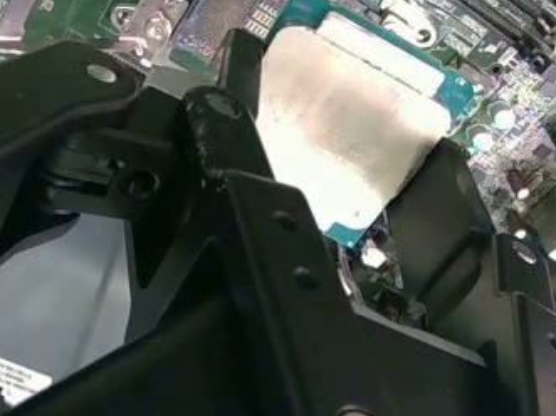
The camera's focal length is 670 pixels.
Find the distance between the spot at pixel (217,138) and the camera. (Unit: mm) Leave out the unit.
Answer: 105
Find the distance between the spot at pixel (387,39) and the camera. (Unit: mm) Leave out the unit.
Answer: 138
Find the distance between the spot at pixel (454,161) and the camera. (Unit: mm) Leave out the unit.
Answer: 145
